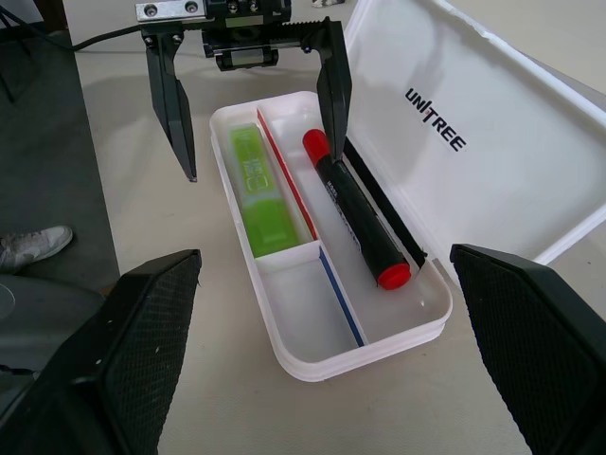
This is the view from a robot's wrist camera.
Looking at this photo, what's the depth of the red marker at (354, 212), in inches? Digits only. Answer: 8.3
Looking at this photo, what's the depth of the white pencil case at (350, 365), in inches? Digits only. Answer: 6.6
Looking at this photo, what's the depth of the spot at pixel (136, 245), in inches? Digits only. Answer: 8.9
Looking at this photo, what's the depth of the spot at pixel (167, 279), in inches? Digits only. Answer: 3.1
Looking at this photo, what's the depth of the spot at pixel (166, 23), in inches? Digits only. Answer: 7.1
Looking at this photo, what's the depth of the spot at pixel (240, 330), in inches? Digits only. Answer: 7.6
